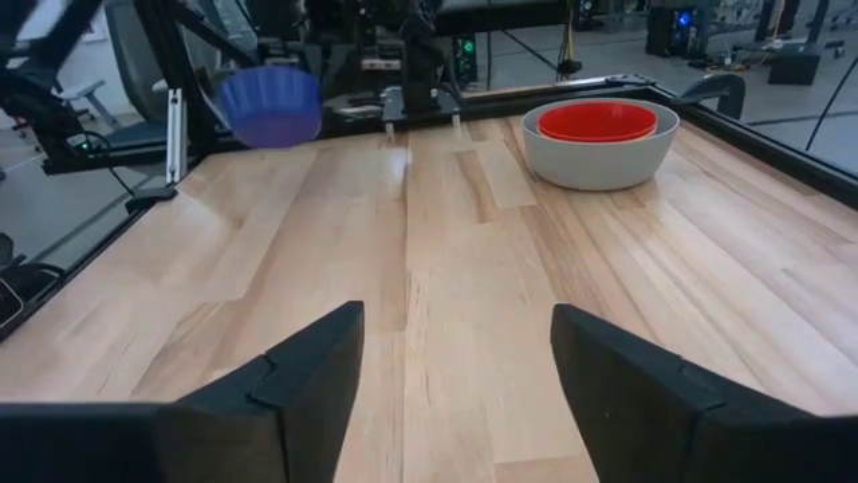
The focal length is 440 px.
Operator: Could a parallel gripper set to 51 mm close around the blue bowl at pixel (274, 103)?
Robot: nope
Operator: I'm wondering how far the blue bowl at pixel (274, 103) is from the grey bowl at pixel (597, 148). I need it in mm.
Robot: about 324 mm
